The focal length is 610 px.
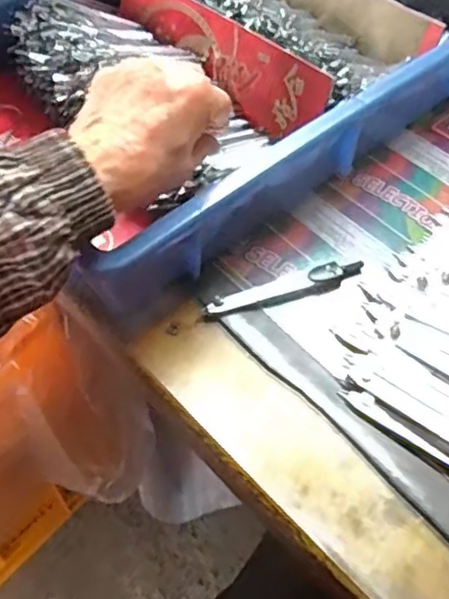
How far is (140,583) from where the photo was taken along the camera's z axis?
90.9cm

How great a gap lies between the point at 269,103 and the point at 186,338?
19.5cm

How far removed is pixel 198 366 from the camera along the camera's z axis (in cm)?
37.8

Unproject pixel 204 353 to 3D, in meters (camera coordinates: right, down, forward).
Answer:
(-0.013, 0.033, 0.382)

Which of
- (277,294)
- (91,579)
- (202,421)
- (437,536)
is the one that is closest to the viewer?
(437,536)

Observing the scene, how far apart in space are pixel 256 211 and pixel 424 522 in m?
0.214

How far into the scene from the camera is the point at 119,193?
1.000 feet

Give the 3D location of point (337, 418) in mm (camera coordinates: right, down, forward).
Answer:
(64, 67, 355)

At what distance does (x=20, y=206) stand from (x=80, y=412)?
38.5cm

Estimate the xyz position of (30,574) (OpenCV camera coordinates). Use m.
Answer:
(-0.278, 0.392, 0.905)

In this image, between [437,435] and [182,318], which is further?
[182,318]

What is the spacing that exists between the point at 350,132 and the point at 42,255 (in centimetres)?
24.0

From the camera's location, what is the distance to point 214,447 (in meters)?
0.354

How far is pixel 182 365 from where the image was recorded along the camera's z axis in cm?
37.7

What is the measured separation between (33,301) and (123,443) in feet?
1.263

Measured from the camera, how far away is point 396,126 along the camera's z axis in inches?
19.26

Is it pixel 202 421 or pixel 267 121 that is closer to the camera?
pixel 202 421

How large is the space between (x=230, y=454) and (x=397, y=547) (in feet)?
0.315

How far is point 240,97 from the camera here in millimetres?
468

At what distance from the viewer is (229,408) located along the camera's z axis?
36.3 cm

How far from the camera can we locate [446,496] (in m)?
0.332

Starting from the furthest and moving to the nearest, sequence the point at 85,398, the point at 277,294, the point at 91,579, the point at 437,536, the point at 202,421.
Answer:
the point at 91,579
the point at 85,398
the point at 277,294
the point at 202,421
the point at 437,536

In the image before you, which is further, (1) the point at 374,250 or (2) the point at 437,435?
(1) the point at 374,250
